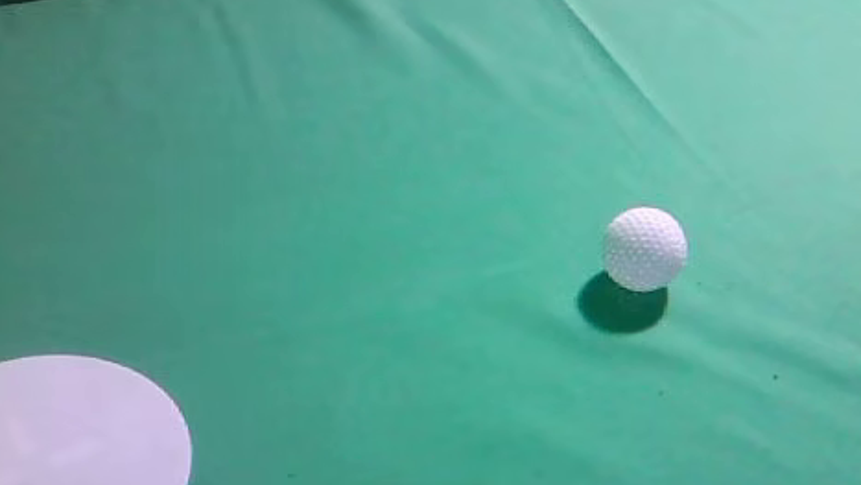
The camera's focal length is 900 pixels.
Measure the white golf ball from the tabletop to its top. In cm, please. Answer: 4.1 centimetres
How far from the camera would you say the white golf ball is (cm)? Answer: 41.0 centimetres
